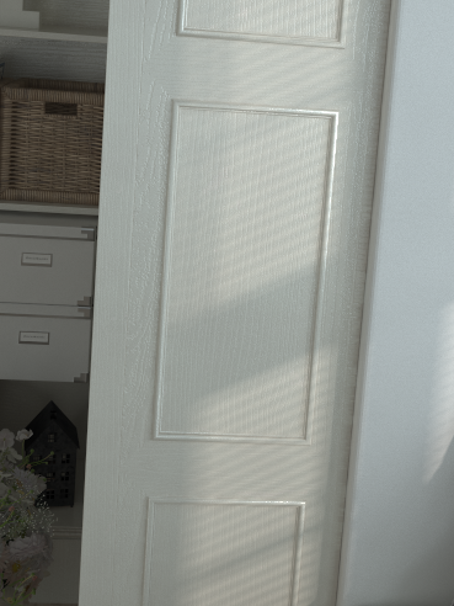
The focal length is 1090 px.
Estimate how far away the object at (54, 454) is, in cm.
278.6
